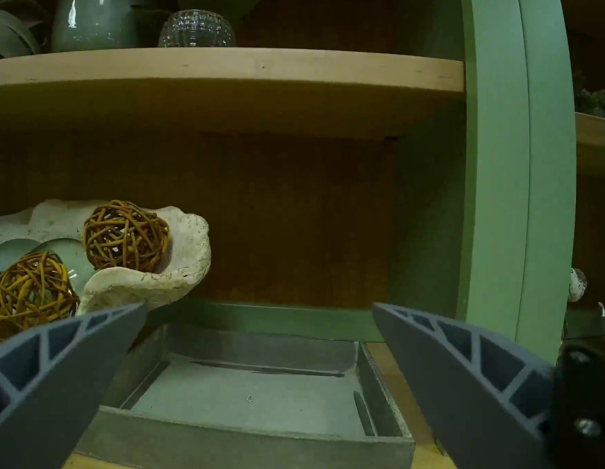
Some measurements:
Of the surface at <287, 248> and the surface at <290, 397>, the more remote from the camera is the surface at <287, 248>.
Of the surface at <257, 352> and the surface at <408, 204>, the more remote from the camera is the surface at <408, 204>.
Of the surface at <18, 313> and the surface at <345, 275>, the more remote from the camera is the surface at <345, 275>.
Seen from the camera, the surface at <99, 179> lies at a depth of 21.3 inches.
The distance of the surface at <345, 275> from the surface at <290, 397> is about 9.9 inches.
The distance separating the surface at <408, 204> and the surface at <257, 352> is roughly 11.8 inches.
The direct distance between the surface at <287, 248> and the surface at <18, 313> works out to 16.1 inches.
